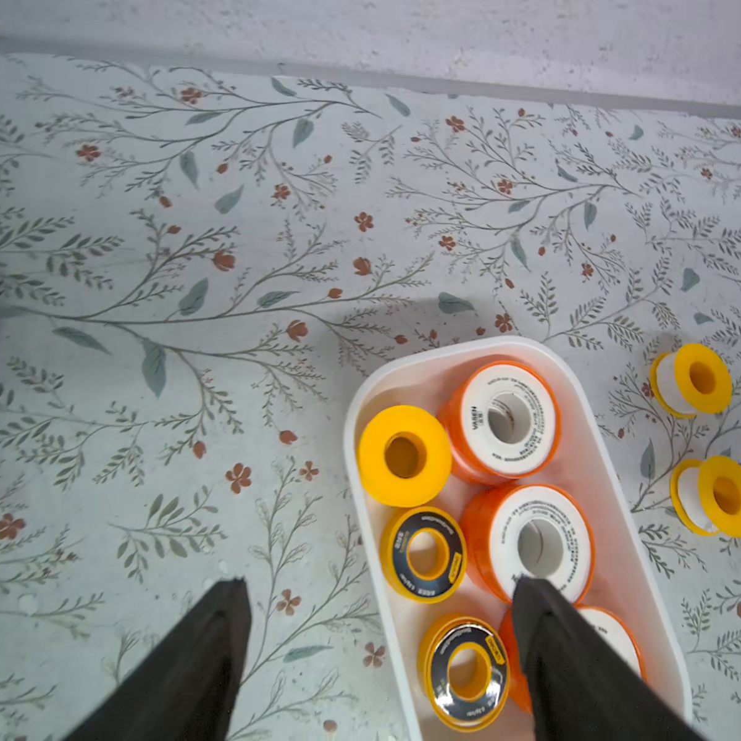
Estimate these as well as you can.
Please estimate the fingertips' distance from the small yellow spool located at (714, 492).
36.2 cm
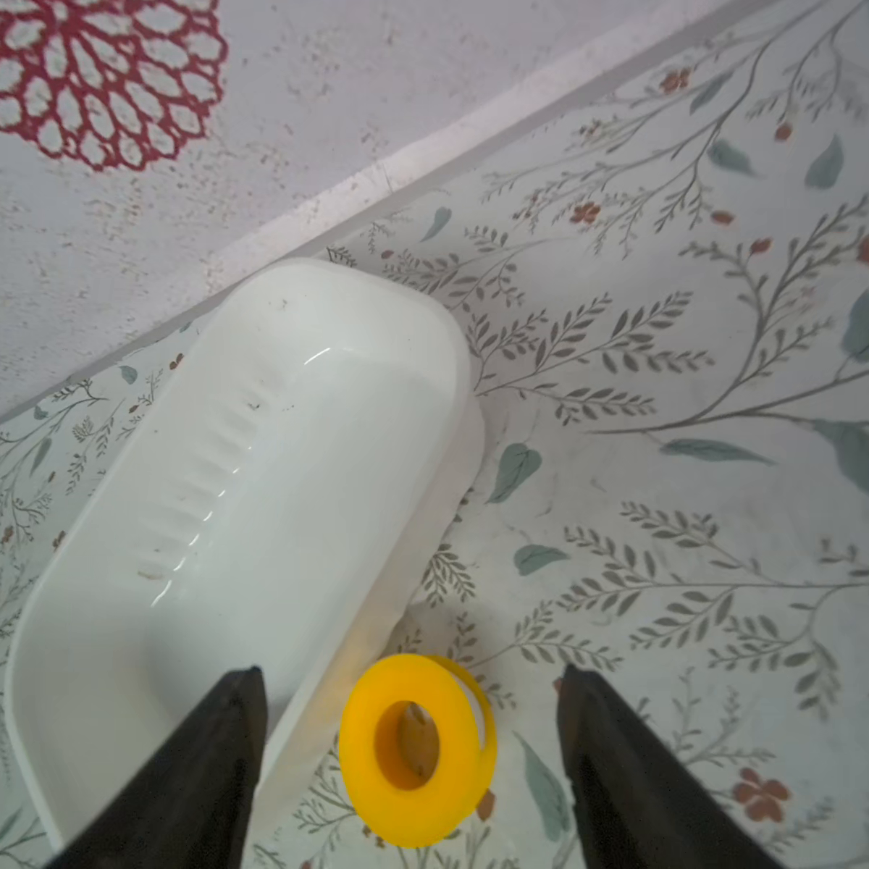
Please estimate the fingertips' distance from the plain yellow spool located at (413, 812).
11.5 cm
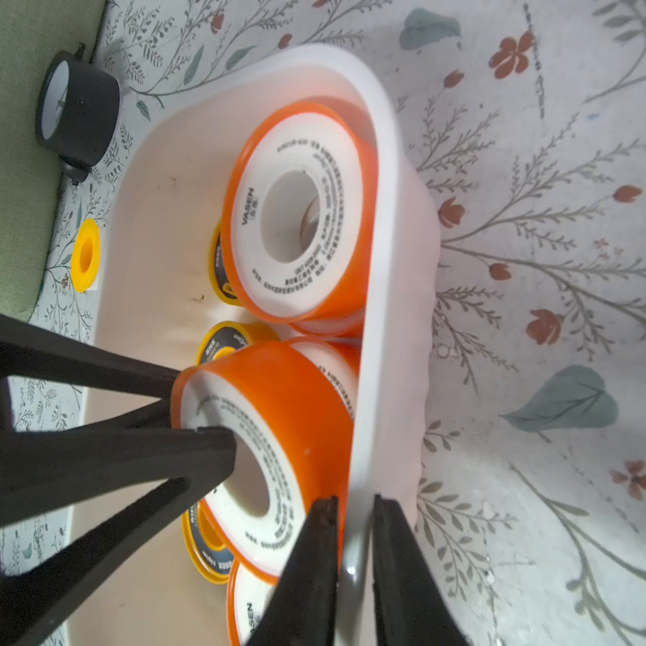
Please estimate the fingertips' distance from the orange sealing tape spool located at (324, 211).
8.8 cm
